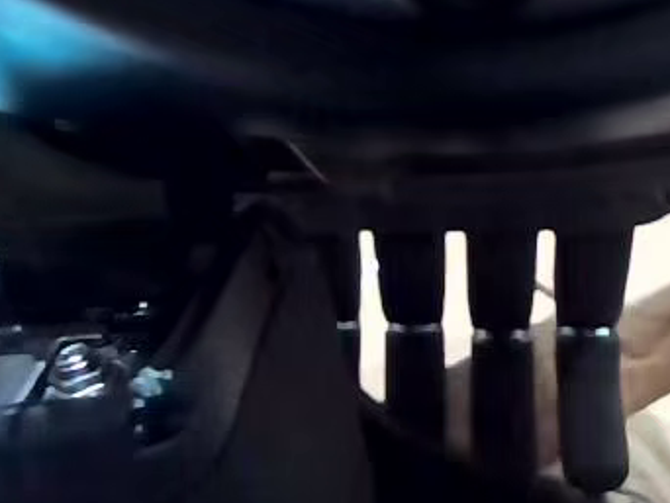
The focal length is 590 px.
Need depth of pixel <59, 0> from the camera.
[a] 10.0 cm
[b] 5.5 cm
b
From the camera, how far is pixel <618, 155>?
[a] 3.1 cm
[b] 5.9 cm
b
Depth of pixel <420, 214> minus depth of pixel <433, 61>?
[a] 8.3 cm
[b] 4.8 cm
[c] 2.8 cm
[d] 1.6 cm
c
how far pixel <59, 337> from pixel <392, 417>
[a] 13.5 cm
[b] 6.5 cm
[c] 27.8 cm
b
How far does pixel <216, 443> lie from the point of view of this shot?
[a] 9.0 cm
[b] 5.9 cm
b
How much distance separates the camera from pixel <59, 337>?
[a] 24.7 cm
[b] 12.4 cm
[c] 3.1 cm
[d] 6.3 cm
d
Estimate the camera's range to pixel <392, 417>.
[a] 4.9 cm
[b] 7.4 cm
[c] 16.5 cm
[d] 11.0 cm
d
